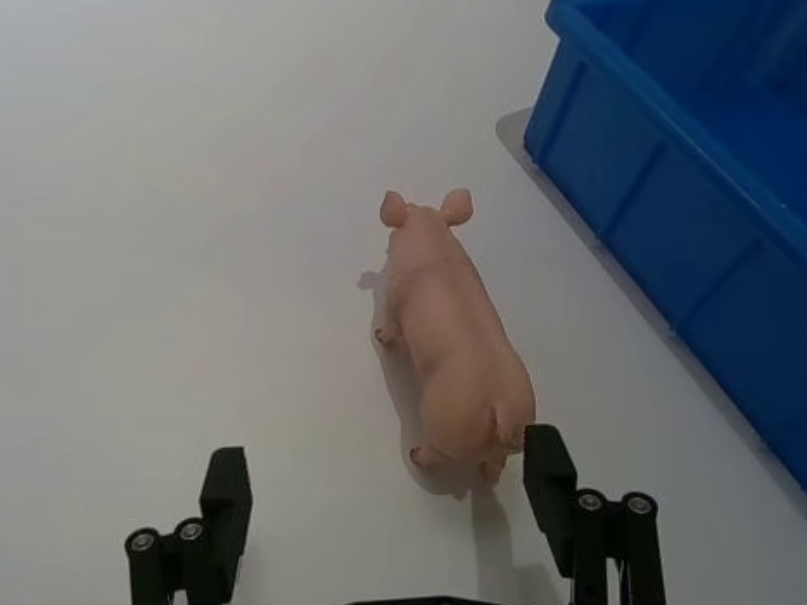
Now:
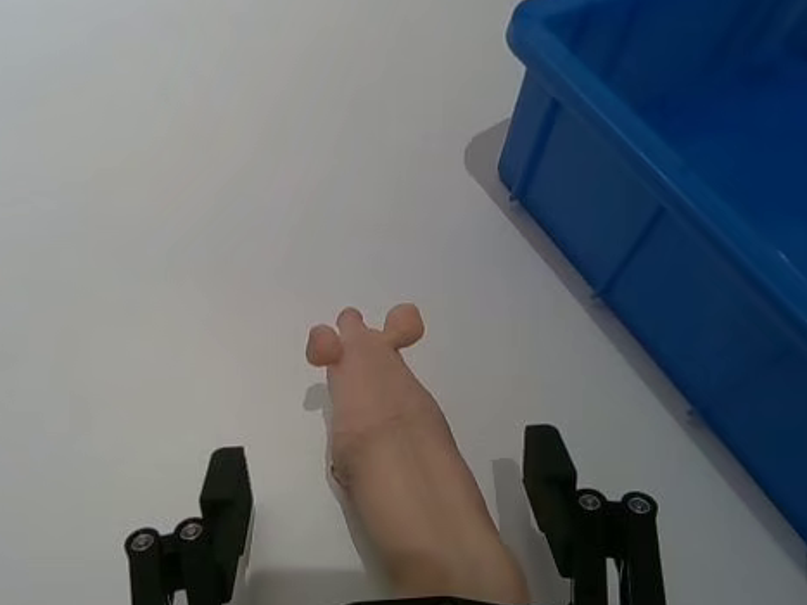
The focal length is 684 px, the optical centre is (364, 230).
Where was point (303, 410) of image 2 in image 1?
[356, 290]
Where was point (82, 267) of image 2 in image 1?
[182, 164]
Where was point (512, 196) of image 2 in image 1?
[534, 159]
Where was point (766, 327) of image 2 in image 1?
[734, 234]
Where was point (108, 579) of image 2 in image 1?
[193, 386]
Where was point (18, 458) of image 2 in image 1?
[124, 293]
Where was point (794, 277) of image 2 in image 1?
[756, 186]
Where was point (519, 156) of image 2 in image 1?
[545, 123]
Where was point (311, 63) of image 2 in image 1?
[375, 45]
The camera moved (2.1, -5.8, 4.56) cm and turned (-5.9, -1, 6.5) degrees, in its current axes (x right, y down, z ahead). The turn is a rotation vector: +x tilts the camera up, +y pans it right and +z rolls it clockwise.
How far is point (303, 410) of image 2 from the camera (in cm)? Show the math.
In image 1: (356, 290)
Lens distortion: small
Without the rotation = (356, 290) rotated by (5.9, 1, -6.5) degrees = (371, 219)
Disparity in y = 219 - 410 = -191 px
Pixels from centre = 219 - 230 = -11 px
Depth = (focal length × move down - pixels from centre × move ahead) / disparity = (684 × (-5.8) - (-11) × 4.56) / (-191) = (-3967.2 - (-50.16)) / (-191) = -3917.04 / (-191) = 20.5 cm
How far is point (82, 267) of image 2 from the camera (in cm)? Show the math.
In image 1: (182, 164)
Lens distortion: small
Without the rotation = (182, 164) rotated by (5.9, 1, -6.5) degrees = (182, 113)
Disparity in y = 113 - 267 = -154 px
Pixels from centre = 113 - 230 = -117 px
Depth = (focal length × move down - pixels from centre × move ahead) / disparity = (684 × (-5.8) - (-117) × 4.56) / (-154) = (-3967.2 - (-533.52)) / (-154) = -3433.68 / (-154) = 22.3 cm
